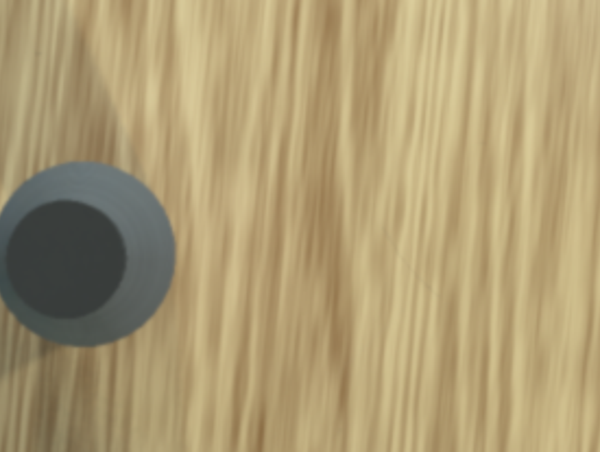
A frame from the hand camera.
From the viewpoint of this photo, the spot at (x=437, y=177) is 33 centimeters away.
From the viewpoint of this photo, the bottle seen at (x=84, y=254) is 17 centimeters away.
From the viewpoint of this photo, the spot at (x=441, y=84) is 33 centimeters away.
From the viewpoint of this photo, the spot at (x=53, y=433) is 30 centimeters away.
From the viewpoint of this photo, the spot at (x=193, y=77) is 31 centimeters away.
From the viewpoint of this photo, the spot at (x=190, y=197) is 31 centimeters away.
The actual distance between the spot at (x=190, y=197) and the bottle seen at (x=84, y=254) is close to 14 centimeters.
